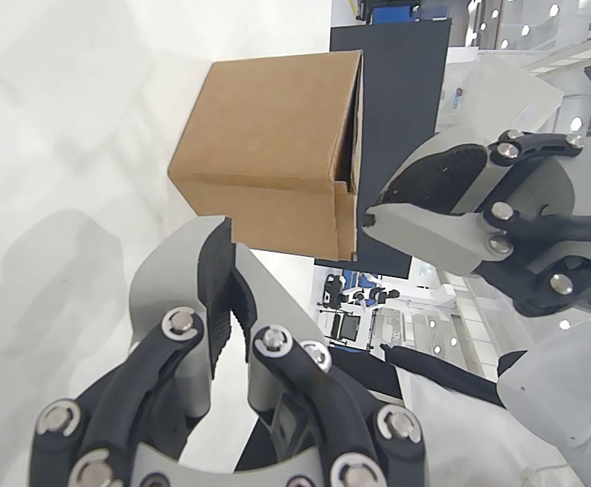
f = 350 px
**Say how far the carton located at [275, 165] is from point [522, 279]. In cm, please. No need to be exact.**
Roughly 11 cm in a straight line.

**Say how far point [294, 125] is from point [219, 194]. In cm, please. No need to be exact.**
Roughly 5 cm in a straight line.

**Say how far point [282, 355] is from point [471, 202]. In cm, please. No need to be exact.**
Roughly 13 cm in a straight line.

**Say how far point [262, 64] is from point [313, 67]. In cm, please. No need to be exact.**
Roughly 3 cm in a straight line.

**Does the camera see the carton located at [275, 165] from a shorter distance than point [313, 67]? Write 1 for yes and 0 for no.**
1

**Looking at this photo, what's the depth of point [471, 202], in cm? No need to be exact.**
The camera is 18 cm from point [471, 202].

